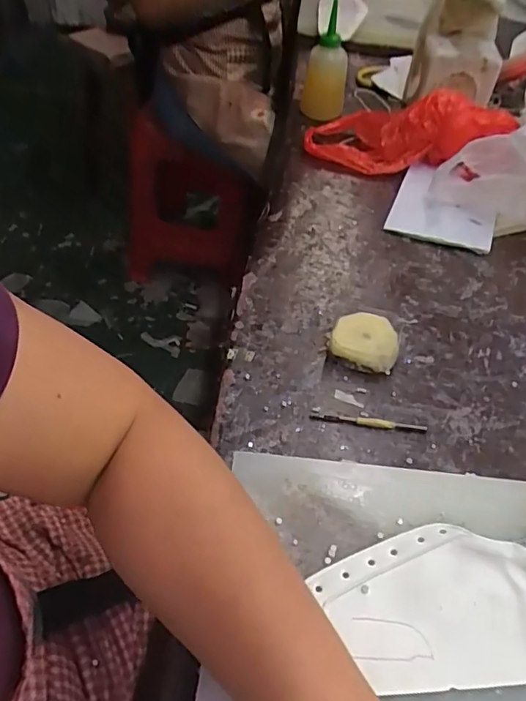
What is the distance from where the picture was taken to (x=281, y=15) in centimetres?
121.9

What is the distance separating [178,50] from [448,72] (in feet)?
2.287

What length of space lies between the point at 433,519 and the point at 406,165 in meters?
0.540

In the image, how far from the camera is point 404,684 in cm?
28.6

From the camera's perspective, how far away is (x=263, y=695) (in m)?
0.234

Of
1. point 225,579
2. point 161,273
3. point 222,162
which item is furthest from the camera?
point 161,273

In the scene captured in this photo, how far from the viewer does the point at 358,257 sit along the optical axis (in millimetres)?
623

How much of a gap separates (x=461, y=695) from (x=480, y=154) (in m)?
0.578

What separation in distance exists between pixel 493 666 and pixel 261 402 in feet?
0.827

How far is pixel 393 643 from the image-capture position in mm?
297

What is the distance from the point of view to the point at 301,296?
0.568 m

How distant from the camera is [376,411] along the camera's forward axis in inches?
18.48

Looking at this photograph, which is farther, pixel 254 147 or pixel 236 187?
pixel 236 187

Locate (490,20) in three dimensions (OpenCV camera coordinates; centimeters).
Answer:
(31.9, -46.3, 74.6)

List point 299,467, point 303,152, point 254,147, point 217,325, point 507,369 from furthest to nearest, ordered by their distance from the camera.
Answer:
point 217,325
point 254,147
point 303,152
point 507,369
point 299,467

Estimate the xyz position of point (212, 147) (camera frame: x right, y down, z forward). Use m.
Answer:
(-0.120, -0.484, 1.267)

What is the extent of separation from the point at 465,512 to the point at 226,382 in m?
0.226

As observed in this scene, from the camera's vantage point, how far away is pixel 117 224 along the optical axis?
174.0 cm

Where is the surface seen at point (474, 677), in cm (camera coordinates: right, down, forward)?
(11.4, 17.7, 28.6)

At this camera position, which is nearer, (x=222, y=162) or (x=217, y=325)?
(x=222, y=162)

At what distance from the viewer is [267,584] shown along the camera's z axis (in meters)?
0.248

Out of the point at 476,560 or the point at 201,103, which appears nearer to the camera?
the point at 476,560

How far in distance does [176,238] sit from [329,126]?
36.19 inches
